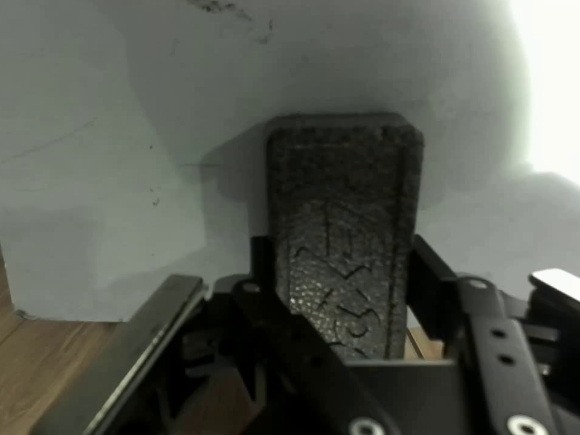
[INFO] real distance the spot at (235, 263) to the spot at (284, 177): 0.057 metres
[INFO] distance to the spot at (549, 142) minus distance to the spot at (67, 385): -0.387 metres
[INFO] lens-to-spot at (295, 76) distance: 0.162 metres
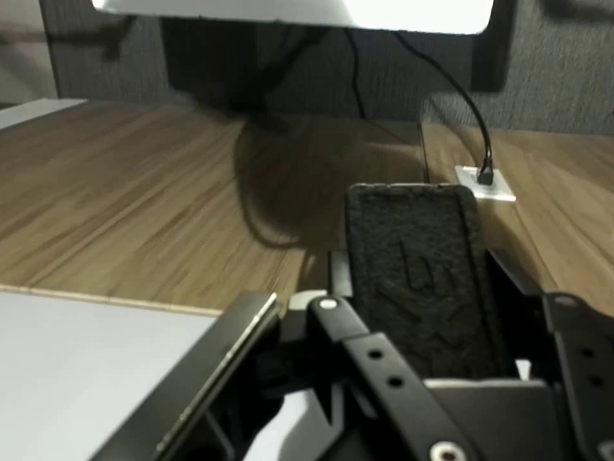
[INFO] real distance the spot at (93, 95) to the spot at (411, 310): 1.461 metres
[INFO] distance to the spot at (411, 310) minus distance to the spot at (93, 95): -1.247 metres
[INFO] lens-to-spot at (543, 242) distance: 0.624 metres
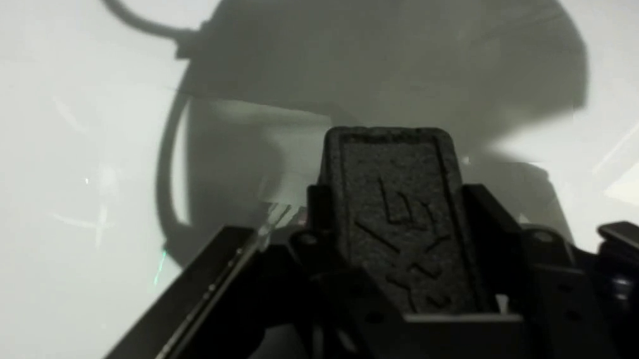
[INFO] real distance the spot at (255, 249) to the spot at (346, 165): 0.063 metres
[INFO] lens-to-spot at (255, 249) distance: 0.119 metres
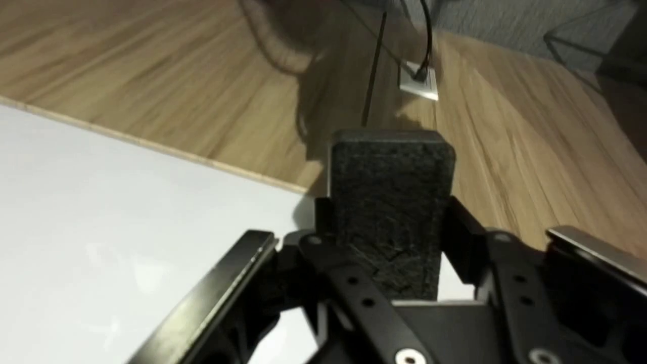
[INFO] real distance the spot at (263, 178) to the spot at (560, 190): 0.482 metres
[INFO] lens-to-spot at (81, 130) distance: 0.461 metres
